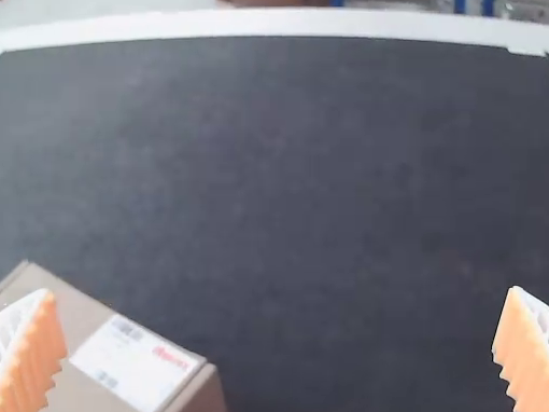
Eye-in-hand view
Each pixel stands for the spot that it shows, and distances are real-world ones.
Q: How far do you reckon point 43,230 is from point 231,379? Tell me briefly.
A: The 3D distance between point 43,230 and point 231,379 comes to 27.7 cm.
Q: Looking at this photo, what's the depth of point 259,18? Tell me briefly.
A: The camera is separated from point 259,18 by 100.8 cm.
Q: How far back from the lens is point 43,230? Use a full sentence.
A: From the viewpoint of this photo, point 43,230 is 57.3 cm away.
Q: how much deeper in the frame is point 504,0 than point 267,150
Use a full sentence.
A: Point 504,0 is more remote from the camera than point 267,150 by 238.5 cm.
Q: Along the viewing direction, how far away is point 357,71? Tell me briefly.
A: From the lens, point 357,71 is about 80.7 cm away.
